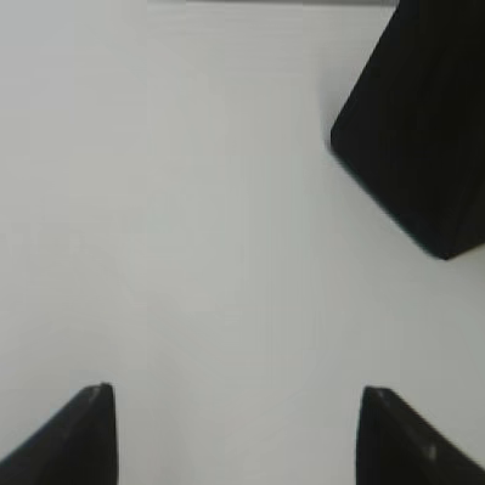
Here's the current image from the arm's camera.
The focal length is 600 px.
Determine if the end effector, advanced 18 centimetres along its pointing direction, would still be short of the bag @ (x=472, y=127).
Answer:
Yes
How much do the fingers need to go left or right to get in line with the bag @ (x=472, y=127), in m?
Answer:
Close to 0.162 metres right.
